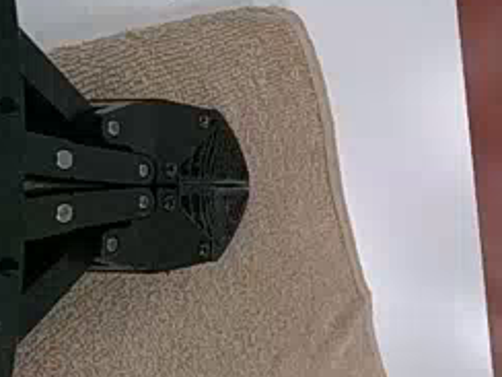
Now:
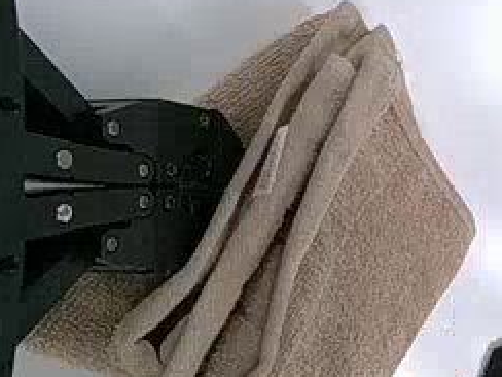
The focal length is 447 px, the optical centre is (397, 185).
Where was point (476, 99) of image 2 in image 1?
[398, 176]
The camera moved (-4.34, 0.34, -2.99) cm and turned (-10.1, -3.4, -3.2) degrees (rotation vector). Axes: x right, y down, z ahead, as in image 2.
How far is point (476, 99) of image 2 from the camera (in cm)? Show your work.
Match in image 1: (398, 176)
Lens distortion: small
With the camera's turn undone = (398, 176) rotated by (10.1, 3.4, 3.2) degrees = (428, 97)
Parallax in x = 428 − 476 = -48 px
Pixels from centre = 428 − 397 = 31 px
Depth = (focal length × move right − pixels from centre × move ahead) / parallax = (447 × (-4.34) − 31 × (-2.99)) / (-48) = (-1939.98 − (-92.69)) / (-48) = -1847.29 / (-48) = 38.5 cm
